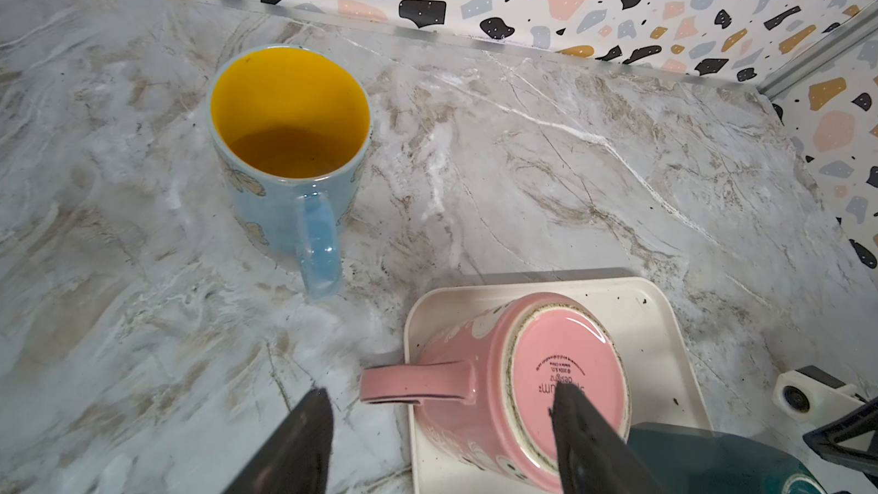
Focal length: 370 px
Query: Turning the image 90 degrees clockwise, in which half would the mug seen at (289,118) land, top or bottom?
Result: Top.
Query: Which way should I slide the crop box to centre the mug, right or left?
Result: Left.
